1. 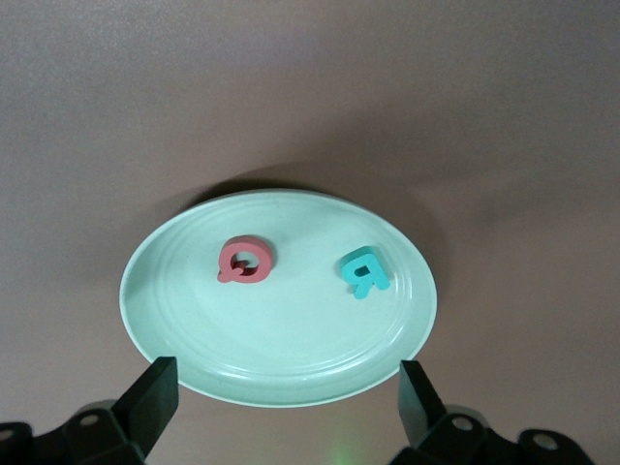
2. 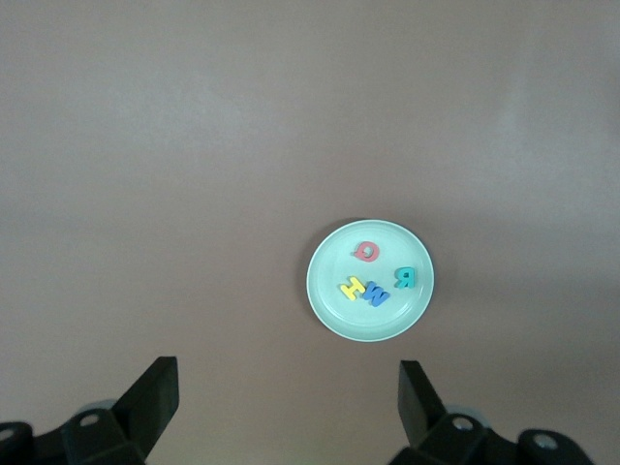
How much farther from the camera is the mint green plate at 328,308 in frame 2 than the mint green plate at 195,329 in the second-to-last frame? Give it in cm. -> 33.8 centimeters
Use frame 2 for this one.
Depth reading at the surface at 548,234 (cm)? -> 60.2 centimeters
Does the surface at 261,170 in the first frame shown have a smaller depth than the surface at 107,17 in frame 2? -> Yes
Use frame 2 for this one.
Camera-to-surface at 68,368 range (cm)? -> 64.1 centimeters
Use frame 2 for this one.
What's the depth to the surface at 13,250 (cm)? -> 59.9 centimeters
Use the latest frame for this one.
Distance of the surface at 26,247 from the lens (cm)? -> 59.8 centimeters
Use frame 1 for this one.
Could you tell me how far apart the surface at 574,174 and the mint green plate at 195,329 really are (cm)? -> 26.6 centimeters
